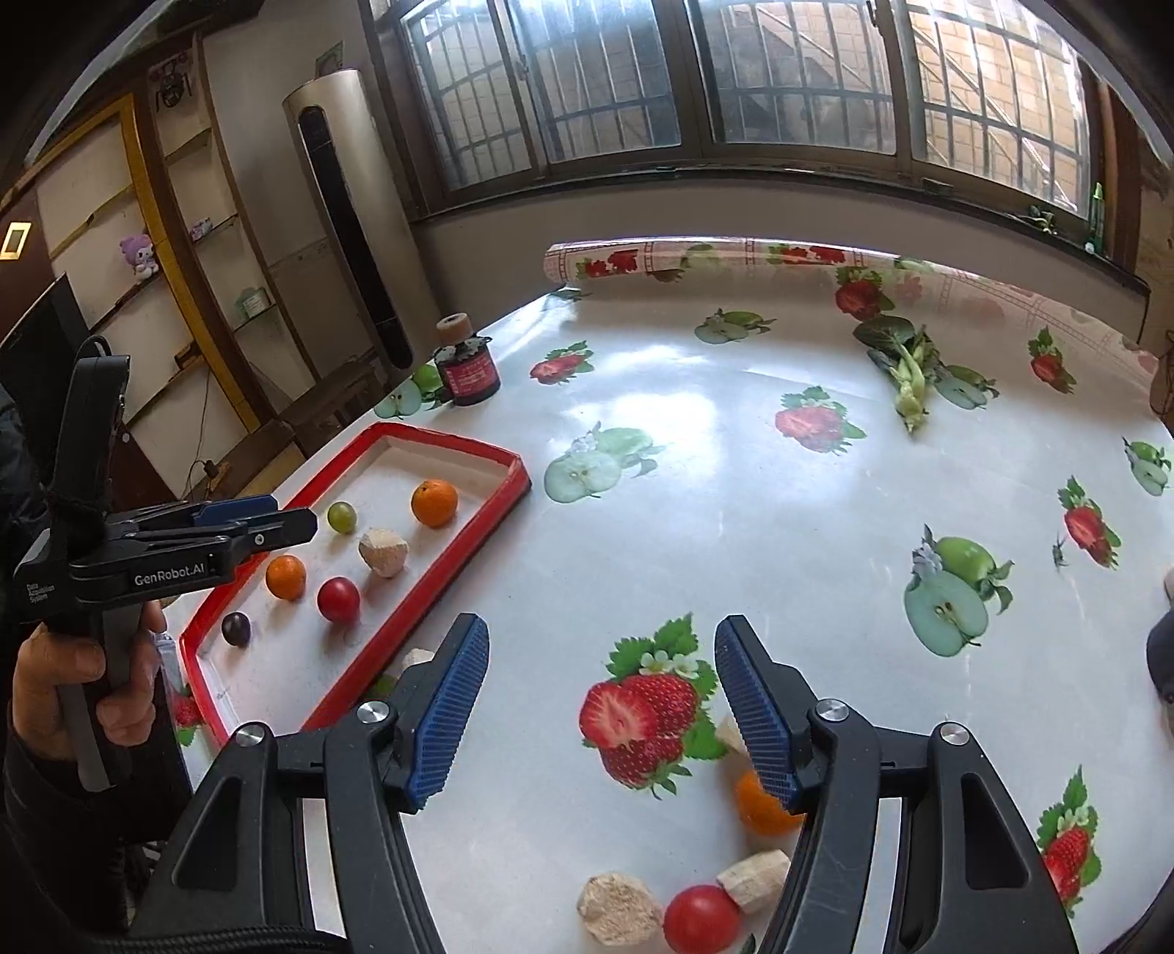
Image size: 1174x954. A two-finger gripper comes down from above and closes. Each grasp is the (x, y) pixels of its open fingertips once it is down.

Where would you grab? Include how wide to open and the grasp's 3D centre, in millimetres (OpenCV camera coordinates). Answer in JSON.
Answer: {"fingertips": [[310, 611], [389, 599]], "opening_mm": 76, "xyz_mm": [-176, 70, 276]}

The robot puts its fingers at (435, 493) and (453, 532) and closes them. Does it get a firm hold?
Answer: Yes

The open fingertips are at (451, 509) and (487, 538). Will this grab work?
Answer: No

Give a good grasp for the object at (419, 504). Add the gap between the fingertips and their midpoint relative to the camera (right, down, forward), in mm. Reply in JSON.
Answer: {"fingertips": [[415, 531], [467, 495]], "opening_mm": 48, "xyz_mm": [-117, 6, 321]}

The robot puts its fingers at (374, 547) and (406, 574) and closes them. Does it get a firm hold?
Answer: Yes

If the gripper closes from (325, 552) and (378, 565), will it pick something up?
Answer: No

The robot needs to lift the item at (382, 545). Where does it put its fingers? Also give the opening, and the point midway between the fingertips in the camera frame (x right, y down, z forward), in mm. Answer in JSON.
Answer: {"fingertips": [[353, 561], [437, 542]], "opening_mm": 75, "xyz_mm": [-150, 34, 304]}

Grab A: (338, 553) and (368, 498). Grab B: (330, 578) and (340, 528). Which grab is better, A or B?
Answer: A

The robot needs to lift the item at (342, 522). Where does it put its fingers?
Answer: [[325, 534], [371, 512]]

